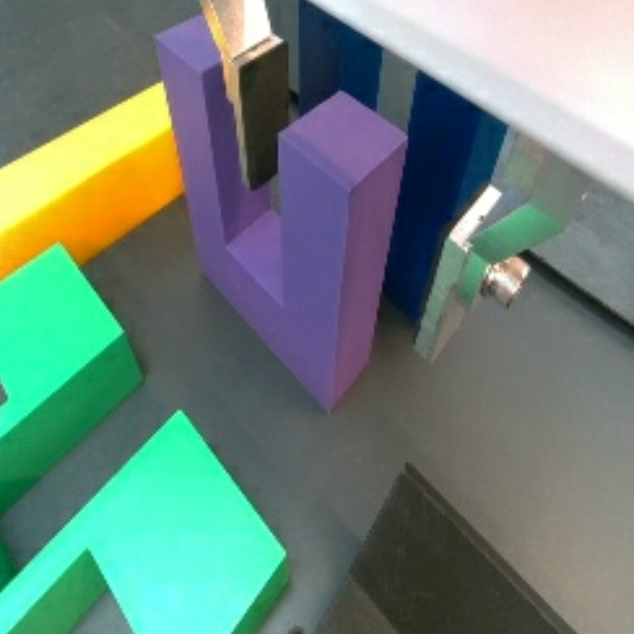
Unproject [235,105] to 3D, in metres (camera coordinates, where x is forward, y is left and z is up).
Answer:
(0.161, 0.032, 0.063)

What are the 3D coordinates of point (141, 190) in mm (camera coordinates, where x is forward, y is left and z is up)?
(243, 105, 57)

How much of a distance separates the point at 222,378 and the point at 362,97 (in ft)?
0.420

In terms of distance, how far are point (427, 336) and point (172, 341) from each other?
0.134 meters

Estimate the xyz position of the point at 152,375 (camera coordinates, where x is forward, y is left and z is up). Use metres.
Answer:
(0.201, 0.082, -0.022)

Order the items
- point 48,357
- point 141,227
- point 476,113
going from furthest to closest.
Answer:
point 141,227 > point 48,357 > point 476,113

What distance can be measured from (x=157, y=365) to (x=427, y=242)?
14.0 centimetres

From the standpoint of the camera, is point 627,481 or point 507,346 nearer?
point 627,481

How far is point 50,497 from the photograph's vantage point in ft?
0.558

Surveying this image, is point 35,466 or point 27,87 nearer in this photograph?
point 35,466

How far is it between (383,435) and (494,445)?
0.053m

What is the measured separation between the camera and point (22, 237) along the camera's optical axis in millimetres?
201

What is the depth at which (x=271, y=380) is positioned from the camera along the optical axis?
0.202 metres

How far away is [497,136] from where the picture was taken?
164mm

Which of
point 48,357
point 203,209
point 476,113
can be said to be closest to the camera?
point 476,113

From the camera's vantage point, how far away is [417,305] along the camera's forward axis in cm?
21.4

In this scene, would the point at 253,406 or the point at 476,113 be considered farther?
the point at 253,406

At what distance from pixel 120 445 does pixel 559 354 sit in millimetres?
224

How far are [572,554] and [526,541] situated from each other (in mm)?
19

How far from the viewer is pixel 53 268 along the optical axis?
0.626 feet

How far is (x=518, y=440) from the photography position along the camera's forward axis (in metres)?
0.192

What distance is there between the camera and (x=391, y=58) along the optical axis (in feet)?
0.948

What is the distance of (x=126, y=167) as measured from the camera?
22.9 centimetres
